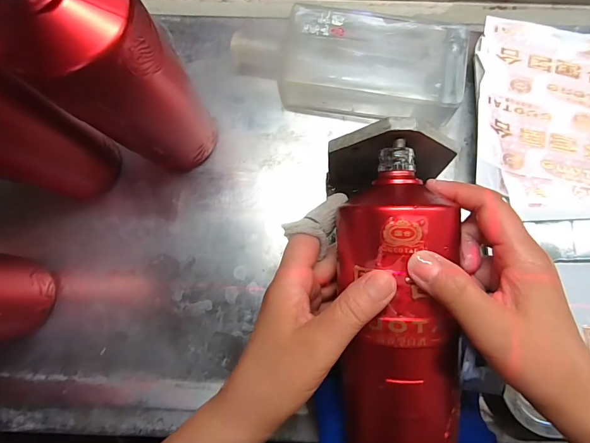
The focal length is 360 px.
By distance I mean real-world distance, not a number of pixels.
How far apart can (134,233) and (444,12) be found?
0.429m

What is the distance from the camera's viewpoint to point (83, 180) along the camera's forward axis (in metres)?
0.368

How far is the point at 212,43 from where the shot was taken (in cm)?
41.3

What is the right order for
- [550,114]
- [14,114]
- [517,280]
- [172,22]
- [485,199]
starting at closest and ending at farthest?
[517,280] → [485,199] → [14,114] → [550,114] → [172,22]

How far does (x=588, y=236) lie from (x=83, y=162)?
48.2 cm

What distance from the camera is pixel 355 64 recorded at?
1.090 feet

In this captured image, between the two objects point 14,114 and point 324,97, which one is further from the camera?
point 324,97

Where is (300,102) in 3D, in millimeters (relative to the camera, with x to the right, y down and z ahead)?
(7, -120, 362)

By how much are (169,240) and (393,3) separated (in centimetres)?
38.1

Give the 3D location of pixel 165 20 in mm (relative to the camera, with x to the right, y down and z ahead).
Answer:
(-146, -230, 422)

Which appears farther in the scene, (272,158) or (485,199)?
(272,158)

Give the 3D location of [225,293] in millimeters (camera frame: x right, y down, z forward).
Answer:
(-63, 66, 348)

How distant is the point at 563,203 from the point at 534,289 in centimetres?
19.9

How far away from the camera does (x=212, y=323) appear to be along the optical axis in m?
0.345

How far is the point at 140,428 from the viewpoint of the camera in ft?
1.084

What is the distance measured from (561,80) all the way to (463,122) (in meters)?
0.110

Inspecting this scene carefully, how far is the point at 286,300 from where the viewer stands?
0.224 metres

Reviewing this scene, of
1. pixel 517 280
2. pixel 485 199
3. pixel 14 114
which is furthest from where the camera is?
pixel 14 114

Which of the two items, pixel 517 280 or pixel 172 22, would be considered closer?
pixel 517 280

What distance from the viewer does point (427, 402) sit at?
0.223 meters

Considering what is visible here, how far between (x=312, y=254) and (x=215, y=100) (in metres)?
0.222

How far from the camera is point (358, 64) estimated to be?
332 millimetres

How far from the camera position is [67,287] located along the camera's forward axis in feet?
1.210
